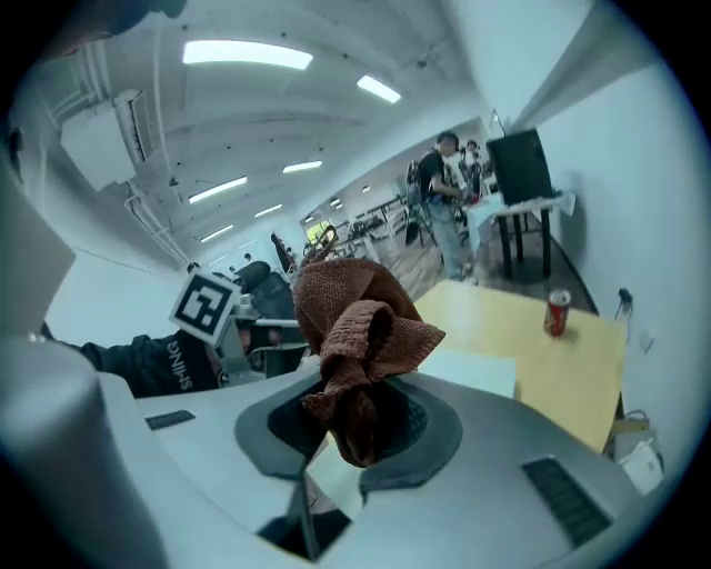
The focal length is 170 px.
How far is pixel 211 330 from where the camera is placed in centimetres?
12.7

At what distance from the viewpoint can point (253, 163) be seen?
335.7 centimetres

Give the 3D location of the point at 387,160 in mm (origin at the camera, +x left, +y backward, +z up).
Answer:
(-926, -4064, 3356)

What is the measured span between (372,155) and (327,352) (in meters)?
5.352

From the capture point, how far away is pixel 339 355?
0.247 feet

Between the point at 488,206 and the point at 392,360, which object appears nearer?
the point at 392,360

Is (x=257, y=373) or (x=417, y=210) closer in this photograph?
(x=257, y=373)

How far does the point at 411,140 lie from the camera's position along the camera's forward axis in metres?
3.411

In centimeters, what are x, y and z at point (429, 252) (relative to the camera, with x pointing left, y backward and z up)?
(-136.4, -286.7, 50.4)

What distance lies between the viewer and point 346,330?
0.262 ft

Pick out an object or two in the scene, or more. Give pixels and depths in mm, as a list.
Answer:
- board [473, 370]: 240 mm
- cloth [358, 321]: 82 mm

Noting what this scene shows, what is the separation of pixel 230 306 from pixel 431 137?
16.968ft

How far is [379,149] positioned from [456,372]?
5255 mm

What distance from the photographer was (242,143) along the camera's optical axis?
8.284 feet

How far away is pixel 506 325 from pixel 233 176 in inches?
211.09

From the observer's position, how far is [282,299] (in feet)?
4.325

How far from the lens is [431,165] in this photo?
131.9 cm

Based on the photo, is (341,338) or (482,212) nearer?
(341,338)
